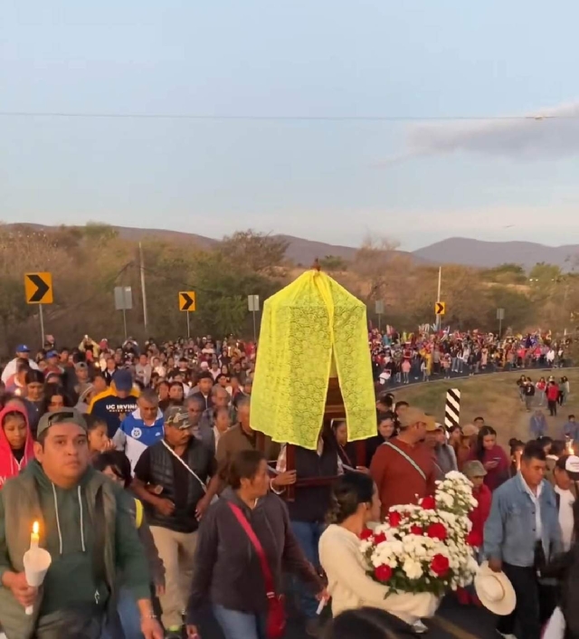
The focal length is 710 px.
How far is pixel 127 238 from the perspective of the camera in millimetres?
63344

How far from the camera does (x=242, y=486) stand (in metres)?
3.93

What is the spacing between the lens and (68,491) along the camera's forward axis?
9.87 ft

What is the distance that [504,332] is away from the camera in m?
73.6

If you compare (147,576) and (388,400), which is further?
(388,400)

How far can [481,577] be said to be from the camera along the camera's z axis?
10.2 feet

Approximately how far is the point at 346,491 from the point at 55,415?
57.7 inches

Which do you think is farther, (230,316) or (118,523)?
(230,316)

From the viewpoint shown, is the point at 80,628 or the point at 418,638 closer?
the point at 418,638

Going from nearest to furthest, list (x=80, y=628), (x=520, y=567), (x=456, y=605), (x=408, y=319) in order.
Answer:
(x=80, y=628)
(x=520, y=567)
(x=456, y=605)
(x=408, y=319)

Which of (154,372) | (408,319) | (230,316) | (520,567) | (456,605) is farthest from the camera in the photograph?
(408,319)

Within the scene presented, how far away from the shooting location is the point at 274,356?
5.47 metres

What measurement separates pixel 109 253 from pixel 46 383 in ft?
161

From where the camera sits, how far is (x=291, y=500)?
5566 millimetres

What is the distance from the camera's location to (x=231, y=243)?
65688 millimetres

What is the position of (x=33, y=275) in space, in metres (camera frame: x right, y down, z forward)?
(-4.91, -0.84, 13.66)

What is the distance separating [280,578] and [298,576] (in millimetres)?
299

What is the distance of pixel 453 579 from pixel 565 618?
98cm

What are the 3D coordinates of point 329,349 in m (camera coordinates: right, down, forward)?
(0.31, 0.23, 5.41)

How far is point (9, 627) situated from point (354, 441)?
3574 millimetres

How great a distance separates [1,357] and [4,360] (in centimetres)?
64

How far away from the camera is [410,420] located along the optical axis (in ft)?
18.9

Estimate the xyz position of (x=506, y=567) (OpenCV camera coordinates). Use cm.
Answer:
(155, 177, 509)
